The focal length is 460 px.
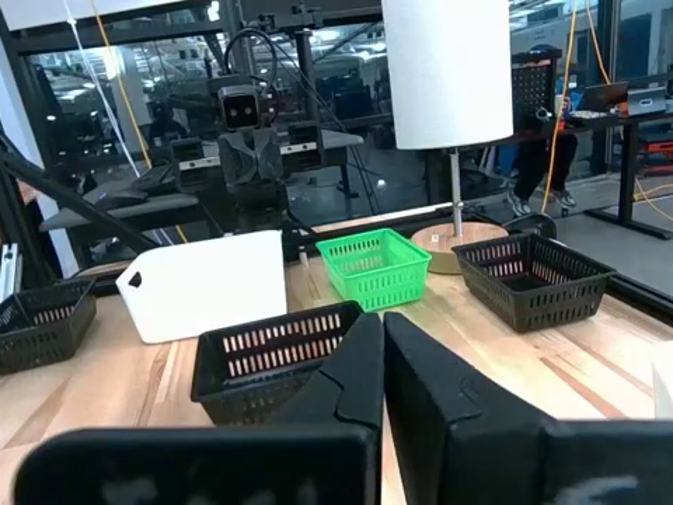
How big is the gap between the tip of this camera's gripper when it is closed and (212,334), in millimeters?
350

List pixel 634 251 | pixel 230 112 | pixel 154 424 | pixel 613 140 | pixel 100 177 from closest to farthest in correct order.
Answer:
pixel 154 424
pixel 230 112
pixel 634 251
pixel 100 177
pixel 613 140

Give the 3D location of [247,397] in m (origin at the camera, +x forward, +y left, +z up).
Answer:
(0.347, 0.068, -0.111)

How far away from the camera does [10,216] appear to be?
2.207 ft

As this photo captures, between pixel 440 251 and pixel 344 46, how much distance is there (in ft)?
10.581

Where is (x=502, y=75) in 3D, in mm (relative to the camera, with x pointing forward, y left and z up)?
(555, -204, 218)

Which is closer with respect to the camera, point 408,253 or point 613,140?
point 408,253

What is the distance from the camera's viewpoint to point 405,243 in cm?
60.4

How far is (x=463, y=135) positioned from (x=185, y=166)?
1.119ft

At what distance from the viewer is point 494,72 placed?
0.547 metres

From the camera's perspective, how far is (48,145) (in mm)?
3422

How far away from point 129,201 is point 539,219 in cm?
93.7

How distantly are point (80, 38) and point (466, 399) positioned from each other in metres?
4.093

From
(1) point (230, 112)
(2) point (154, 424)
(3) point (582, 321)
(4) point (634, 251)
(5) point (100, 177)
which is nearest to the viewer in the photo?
(2) point (154, 424)

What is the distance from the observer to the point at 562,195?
3.430 meters

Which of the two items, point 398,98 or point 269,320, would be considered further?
point 398,98

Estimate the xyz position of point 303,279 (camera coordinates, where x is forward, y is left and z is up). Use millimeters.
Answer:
(678, 49, -40)

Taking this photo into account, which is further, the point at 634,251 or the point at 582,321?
the point at 634,251

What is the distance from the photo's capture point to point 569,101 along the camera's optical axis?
276.5 cm

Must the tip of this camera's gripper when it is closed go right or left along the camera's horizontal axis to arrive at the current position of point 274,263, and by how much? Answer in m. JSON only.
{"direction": "left", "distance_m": 0.085}

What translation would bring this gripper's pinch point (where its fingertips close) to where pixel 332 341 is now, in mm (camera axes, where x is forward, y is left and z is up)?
(348, 15, -71)

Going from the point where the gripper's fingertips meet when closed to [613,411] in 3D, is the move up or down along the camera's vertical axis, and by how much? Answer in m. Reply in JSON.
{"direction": "down", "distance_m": 0.103}

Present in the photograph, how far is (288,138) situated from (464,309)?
1.013ft

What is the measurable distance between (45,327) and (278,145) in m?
0.340

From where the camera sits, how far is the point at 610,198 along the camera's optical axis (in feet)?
11.580

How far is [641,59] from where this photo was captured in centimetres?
362.5

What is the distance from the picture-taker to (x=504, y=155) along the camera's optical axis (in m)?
3.636
